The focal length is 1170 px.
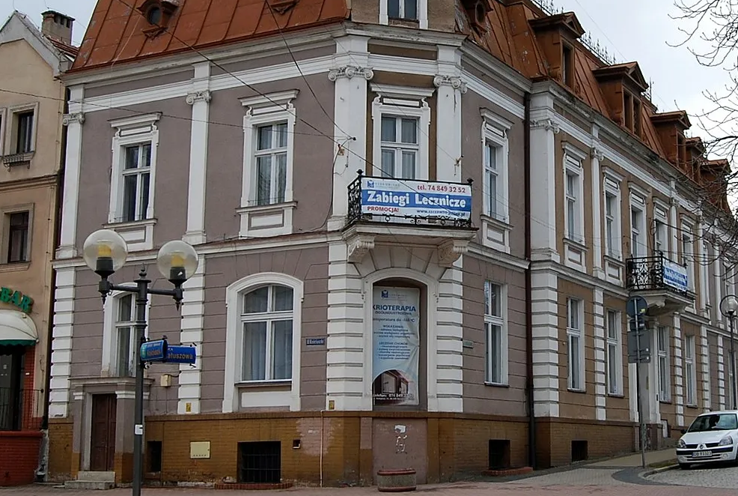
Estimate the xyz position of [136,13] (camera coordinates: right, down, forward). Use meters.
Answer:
(-6.24, -6.35, 32.58)

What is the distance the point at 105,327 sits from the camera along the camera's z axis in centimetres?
3075

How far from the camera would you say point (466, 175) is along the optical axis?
93.7 feet

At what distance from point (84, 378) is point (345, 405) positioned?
7693 millimetres

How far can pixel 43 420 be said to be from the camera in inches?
1251

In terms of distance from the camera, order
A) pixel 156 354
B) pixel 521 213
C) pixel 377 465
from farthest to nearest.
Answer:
pixel 521 213
pixel 377 465
pixel 156 354

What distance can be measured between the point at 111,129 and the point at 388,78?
26.4 ft

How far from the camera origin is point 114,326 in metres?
30.7

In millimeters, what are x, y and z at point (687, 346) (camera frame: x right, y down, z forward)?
(11703, 3647, 42170)

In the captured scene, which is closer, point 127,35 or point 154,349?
point 154,349

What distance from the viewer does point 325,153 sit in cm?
2788

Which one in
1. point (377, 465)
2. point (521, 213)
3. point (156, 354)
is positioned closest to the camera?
point (156, 354)

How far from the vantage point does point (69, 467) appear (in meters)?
30.6

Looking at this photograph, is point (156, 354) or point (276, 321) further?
point (276, 321)

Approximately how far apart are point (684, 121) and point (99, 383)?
79.1ft

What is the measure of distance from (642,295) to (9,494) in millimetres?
19394

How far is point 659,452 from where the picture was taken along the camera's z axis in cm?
3520

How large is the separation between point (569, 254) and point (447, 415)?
7963 millimetres

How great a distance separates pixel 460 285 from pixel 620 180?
11.7 m

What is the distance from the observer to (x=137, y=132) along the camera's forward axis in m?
31.0

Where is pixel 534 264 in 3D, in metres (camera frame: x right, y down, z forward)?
(4.48, 0.44, 31.56)

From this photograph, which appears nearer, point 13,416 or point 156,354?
point 156,354

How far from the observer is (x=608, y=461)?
32198 millimetres
